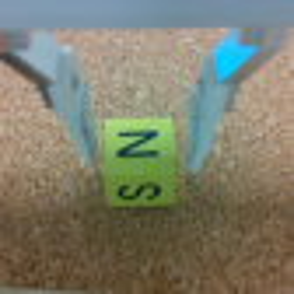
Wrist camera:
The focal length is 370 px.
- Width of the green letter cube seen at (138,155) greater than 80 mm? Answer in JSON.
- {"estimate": false}
